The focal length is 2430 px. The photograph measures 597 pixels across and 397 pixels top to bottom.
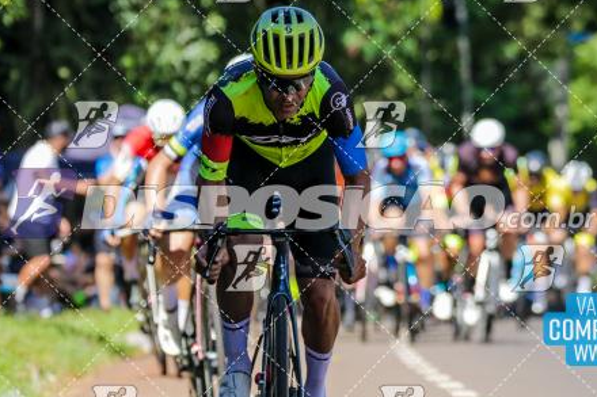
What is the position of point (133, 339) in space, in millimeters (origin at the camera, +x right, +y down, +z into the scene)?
(-1408, 1205, 20774)

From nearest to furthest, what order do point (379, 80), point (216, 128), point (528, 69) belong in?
point (216, 128) < point (379, 80) < point (528, 69)

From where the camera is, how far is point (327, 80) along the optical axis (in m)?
9.45

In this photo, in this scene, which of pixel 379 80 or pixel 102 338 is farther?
pixel 379 80

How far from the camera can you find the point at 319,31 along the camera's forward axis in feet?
29.3

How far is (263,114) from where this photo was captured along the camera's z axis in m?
9.47

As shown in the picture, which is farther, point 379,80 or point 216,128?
point 379,80

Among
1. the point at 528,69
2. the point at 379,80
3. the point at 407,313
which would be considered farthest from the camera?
the point at 528,69

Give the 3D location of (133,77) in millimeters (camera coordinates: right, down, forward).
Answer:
(-1805, -1322, 26569)

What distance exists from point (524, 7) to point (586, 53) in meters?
19.6

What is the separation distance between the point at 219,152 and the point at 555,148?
59.1 m

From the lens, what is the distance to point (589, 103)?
7270 cm

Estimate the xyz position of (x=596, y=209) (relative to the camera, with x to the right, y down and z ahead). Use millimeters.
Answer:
(2676, 97, 21885)

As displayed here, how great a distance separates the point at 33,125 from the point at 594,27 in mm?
8692

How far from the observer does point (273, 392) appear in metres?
8.94

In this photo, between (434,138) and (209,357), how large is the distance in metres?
51.6

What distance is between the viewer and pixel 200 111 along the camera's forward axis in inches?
451

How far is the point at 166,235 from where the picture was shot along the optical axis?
14349 mm

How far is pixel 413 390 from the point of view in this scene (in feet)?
45.0

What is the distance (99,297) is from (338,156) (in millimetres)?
12875

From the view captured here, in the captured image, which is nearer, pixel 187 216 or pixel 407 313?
pixel 187 216

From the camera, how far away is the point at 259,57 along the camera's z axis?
8.89m

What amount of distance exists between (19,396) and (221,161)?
4.63 m
